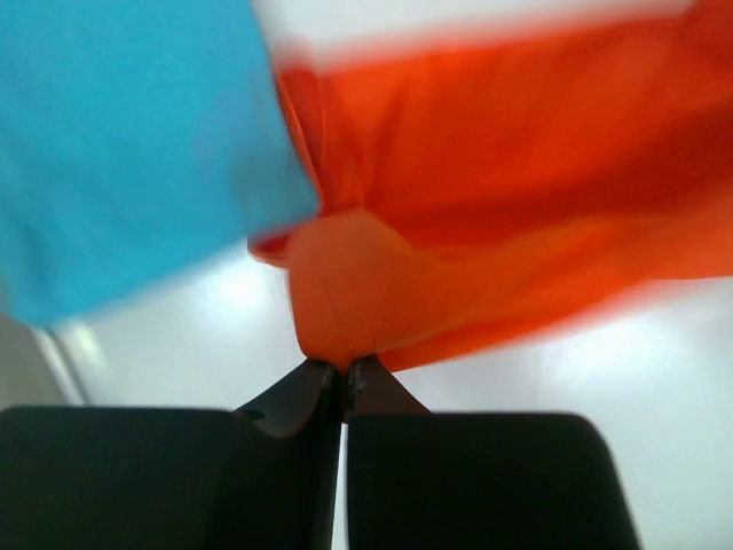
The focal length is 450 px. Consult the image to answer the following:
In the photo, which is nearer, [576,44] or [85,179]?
[85,179]

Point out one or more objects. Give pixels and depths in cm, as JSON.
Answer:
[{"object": "turquoise-blue t-shirt", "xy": [127, 138], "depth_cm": 25.2}, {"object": "orange-red t-shirt", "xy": [457, 218], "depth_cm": 30.4}]

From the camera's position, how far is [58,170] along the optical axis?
0.808 ft

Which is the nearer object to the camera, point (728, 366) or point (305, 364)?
point (305, 364)

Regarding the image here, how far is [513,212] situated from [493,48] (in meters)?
0.114

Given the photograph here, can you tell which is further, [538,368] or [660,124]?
[538,368]

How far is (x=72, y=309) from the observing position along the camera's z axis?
25.4cm

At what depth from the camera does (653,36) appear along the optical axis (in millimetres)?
308

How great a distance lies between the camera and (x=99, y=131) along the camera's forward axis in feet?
0.817

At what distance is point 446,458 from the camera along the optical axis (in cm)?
3.2

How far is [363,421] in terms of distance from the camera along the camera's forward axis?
3.4 cm

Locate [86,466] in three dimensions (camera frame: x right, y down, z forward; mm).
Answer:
(-20, 13, 32)

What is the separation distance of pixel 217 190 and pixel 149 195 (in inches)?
1.48

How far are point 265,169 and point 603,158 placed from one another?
229 millimetres

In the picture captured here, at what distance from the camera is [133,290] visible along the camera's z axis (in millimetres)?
262

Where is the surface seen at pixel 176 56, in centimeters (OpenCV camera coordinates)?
(-10.8, -12.6, 25.3)

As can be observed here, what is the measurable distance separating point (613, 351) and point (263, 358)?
287mm

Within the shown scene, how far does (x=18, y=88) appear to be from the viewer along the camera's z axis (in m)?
0.240
